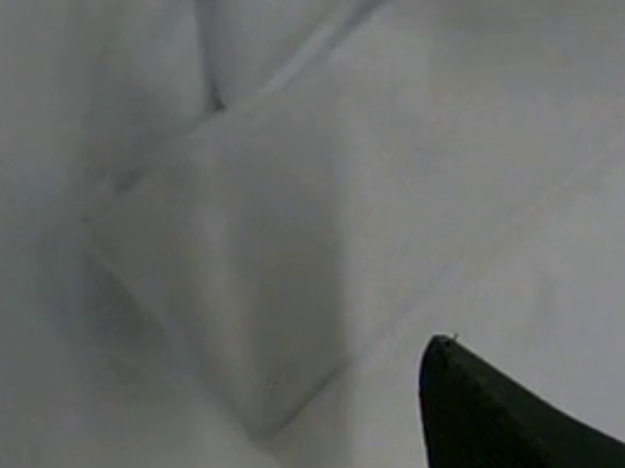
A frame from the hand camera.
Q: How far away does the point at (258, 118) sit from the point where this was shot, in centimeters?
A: 20.8 cm
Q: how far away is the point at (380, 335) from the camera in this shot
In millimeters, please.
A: 245 mm
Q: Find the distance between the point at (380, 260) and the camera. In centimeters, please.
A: 23.4 cm
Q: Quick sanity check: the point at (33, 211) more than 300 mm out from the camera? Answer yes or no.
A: no
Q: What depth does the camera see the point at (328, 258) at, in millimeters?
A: 230 mm
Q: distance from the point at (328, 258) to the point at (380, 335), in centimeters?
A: 2.9 cm
